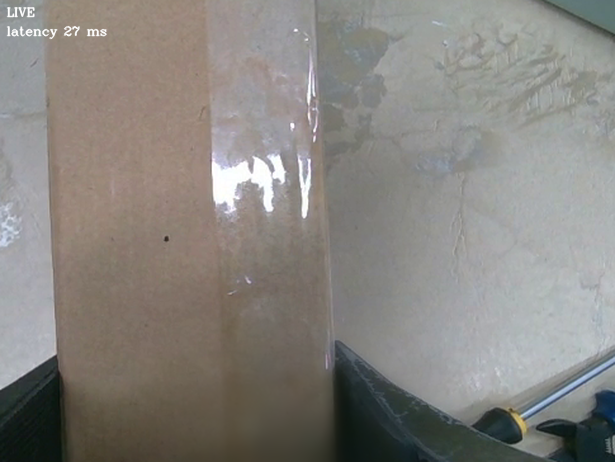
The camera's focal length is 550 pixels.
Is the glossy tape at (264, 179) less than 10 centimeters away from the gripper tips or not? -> yes
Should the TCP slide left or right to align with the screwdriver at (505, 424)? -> right
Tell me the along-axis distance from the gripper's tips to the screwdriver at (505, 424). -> roughly 4.9 centimeters
